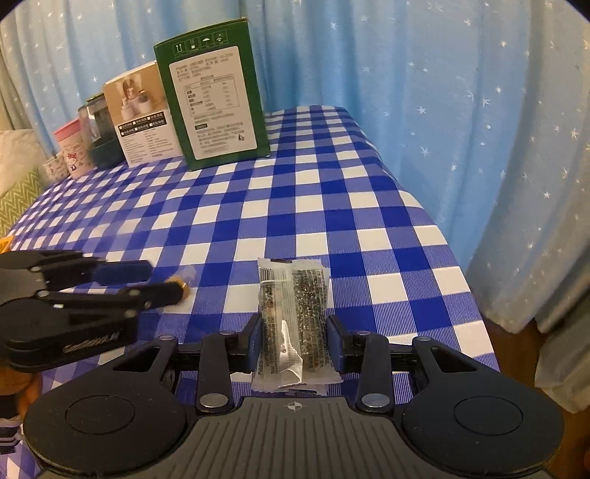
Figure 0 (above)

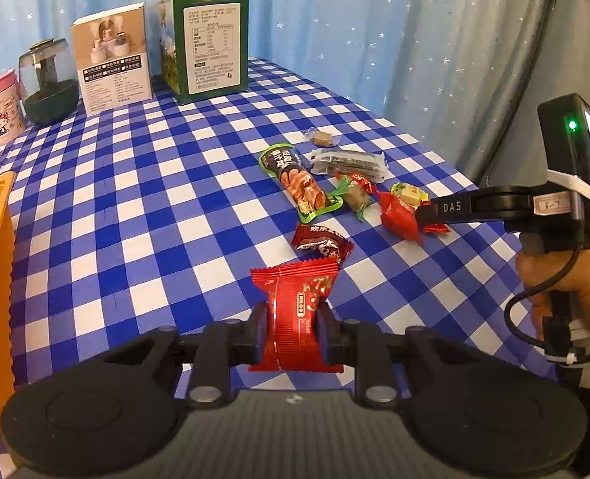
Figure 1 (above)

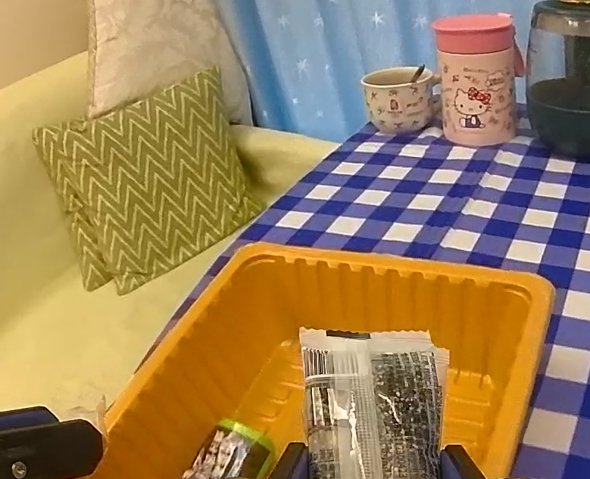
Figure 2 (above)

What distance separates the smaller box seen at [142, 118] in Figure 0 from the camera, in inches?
15.5 in.
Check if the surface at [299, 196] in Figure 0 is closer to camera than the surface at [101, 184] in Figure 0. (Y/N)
Y.
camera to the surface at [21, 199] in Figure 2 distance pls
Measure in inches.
46.5 in.
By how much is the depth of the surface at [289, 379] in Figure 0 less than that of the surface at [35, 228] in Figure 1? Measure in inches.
4.5 in.
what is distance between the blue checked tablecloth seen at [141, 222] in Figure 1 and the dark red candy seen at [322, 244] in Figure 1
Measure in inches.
6.9 in.
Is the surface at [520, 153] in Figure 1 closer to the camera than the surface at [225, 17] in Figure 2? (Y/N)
Y.
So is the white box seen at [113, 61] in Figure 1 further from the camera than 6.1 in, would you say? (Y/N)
Y.
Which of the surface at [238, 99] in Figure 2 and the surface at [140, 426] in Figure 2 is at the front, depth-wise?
The surface at [140, 426] in Figure 2.
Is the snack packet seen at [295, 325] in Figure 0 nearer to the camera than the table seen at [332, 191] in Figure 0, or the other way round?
The snack packet.
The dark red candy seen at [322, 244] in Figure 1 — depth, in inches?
9.8 in.
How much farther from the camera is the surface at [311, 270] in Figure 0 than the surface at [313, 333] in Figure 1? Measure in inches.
1.1 in.
